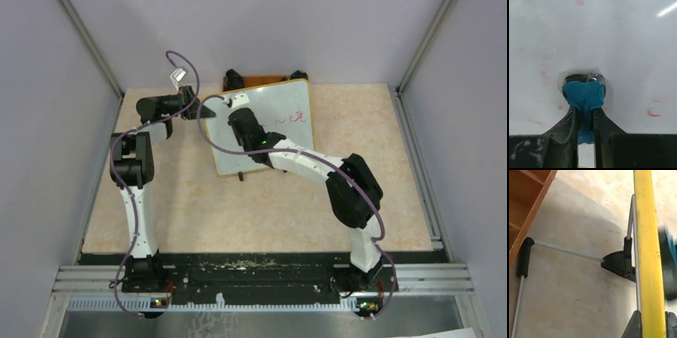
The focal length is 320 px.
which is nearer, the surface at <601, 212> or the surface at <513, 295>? the surface at <513, 295>
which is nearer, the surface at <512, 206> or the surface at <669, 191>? the surface at <512, 206>
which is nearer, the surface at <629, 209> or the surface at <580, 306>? the surface at <580, 306>
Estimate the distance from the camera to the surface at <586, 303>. 37.9 centimetres
